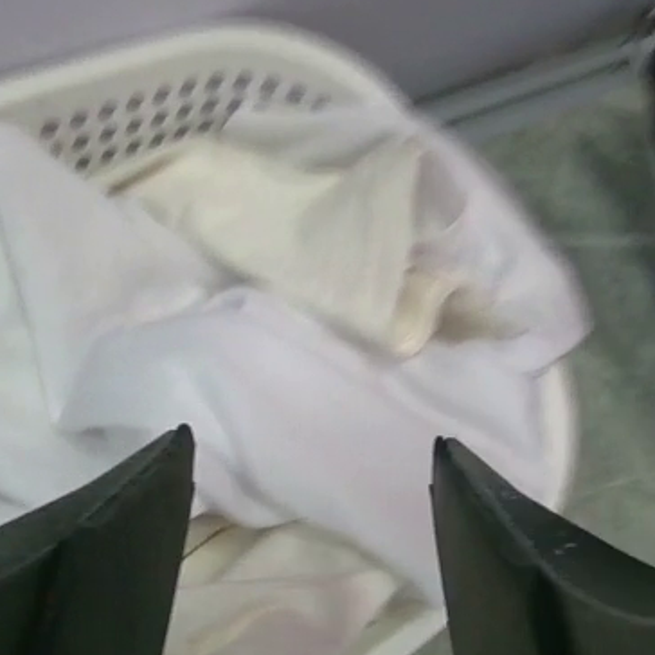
State whether the white cloth at pixel (56, 326) appears left or right of the gripper.
=> From what I can see, left.
State whether the white perforated basket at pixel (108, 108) appears left or right of the gripper.
=> From what I can see, left.
The white cloth at pixel (56, 326) — depth?
=> Somewhere near 25.2 cm.
